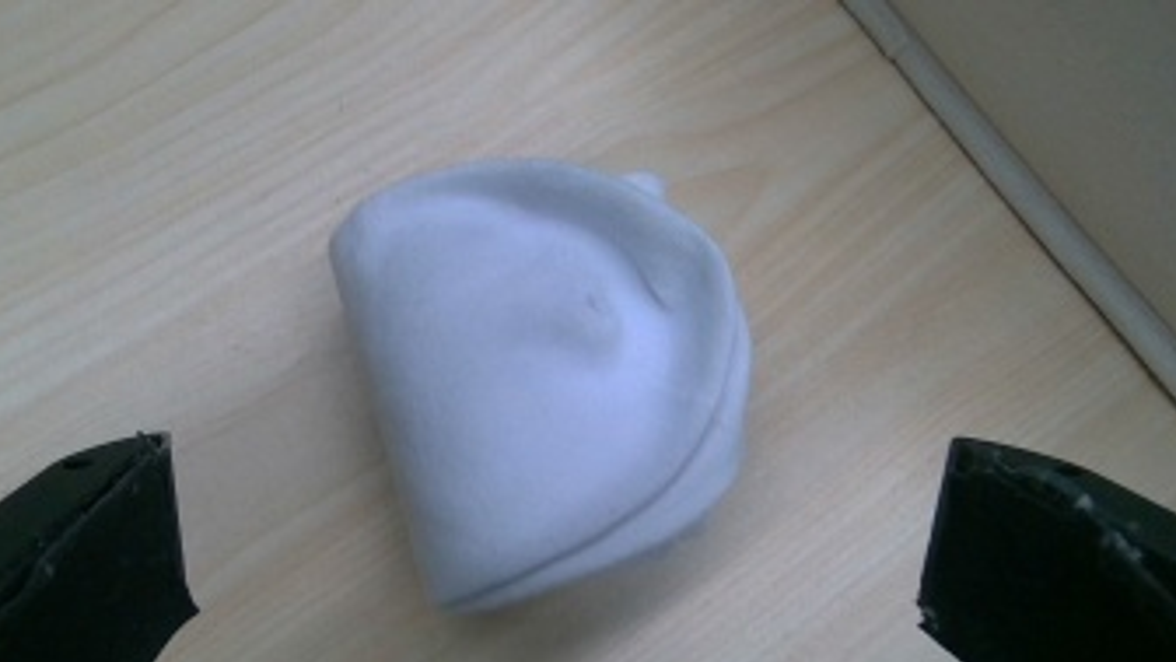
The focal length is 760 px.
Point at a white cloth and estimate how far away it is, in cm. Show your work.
Position in the image: (540, 306)
Edges: (500, 161), (615, 561)
Span in pixels = √((615 − 500)² + (561 − 161)²) = 416 px
Physical span ≈ 8.8 cm
Distance = focal length × physical span ÷ span in pixels = 760 × 8.8 ÷ 416 = 16.1 cm
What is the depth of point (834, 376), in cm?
19.7
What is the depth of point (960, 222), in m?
0.207
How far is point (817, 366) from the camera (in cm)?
19.7
